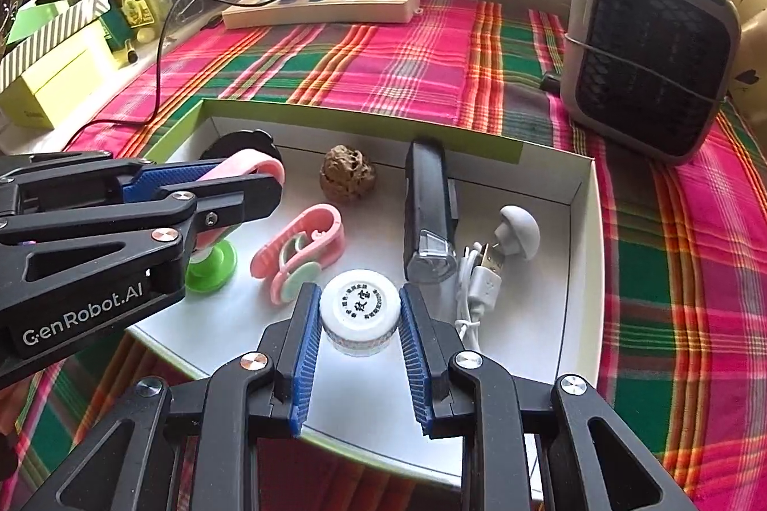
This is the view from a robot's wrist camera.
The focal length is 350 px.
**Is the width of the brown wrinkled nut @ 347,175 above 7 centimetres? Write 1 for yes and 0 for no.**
0

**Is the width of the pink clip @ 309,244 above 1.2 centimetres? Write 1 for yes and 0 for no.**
1

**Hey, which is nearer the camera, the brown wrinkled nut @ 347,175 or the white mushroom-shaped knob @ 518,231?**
The white mushroom-shaped knob is closer to the camera.

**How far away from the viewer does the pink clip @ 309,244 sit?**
The depth is 16 centimetres.

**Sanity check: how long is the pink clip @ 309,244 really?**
It's about 4 centimetres long.

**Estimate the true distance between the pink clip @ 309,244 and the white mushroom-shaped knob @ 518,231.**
Around 9 centimetres, point to point.

